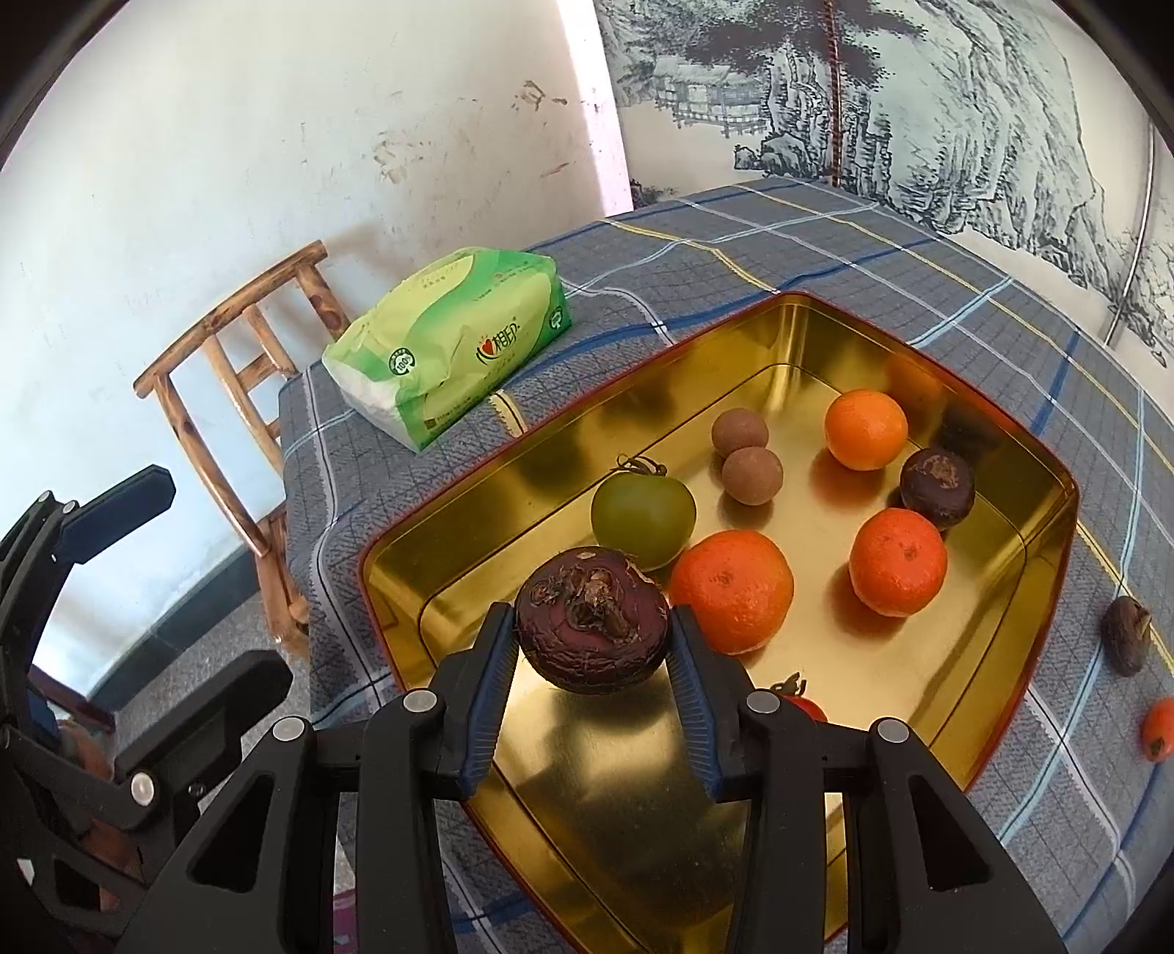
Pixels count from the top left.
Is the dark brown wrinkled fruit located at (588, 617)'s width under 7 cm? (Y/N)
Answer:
Y.
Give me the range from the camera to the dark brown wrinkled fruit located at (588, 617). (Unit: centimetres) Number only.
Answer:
10.6
